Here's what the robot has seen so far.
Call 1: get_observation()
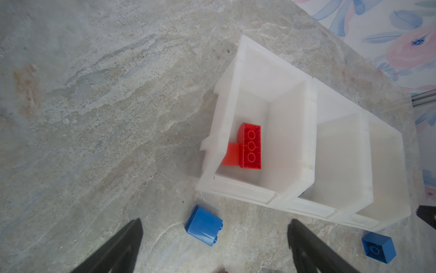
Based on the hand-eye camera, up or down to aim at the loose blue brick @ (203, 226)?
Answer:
Camera frame says down.
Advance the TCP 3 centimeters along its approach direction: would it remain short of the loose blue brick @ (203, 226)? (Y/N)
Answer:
Y
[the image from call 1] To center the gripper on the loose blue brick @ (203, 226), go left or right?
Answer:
I'm going with left.
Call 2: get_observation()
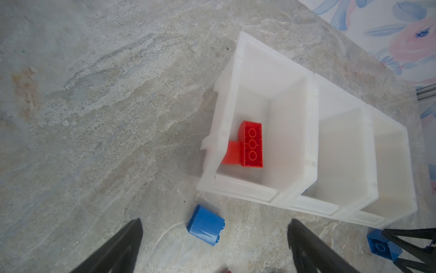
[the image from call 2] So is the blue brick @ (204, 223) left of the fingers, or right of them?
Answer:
Pretty sure it's left.
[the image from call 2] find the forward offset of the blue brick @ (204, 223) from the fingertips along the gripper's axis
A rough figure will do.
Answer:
I'd say 6 centimeters.
